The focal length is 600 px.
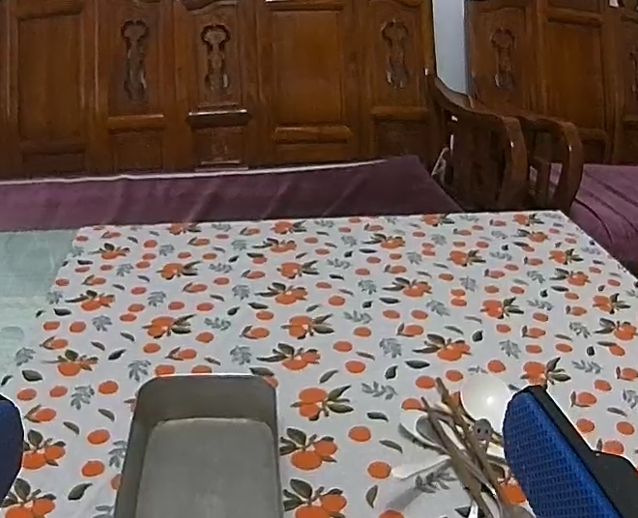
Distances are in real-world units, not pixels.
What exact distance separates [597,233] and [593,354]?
23.45 inches

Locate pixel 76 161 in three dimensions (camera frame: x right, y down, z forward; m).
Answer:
(-0.656, -0.262, 1.508)

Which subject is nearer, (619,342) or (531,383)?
(531,383)

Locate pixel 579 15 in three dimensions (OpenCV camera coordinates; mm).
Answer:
(798, -712, 1559)

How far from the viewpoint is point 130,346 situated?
65.3 cm

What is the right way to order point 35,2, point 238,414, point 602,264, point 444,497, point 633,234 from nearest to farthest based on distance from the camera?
point 444,497 < point 238,414 < point 602,264 < point 633,234 < point 35,2

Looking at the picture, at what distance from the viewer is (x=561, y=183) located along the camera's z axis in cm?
110.8

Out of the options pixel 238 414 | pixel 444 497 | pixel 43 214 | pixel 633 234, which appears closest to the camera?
pixel 444 497

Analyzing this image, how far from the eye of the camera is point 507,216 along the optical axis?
1.004 m

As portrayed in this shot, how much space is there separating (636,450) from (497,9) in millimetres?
1388

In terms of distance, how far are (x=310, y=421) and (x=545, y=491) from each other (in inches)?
18.60

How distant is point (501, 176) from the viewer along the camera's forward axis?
45.66 inches

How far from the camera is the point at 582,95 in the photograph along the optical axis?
1.625 metres

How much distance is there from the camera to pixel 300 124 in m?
1.558

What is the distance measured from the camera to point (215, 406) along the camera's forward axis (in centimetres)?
54.0

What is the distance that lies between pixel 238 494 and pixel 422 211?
0.956 metres

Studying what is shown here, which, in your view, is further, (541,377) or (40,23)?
(40,23)

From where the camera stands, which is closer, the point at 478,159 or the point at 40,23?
the point at 478,159

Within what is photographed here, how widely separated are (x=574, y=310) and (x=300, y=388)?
386 mm

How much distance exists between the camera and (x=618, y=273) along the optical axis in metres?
0.826

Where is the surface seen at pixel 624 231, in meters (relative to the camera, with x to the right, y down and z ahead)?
(0.658, -0.051, 1.154)

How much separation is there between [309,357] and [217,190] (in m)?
0.826

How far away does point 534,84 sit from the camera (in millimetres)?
1609
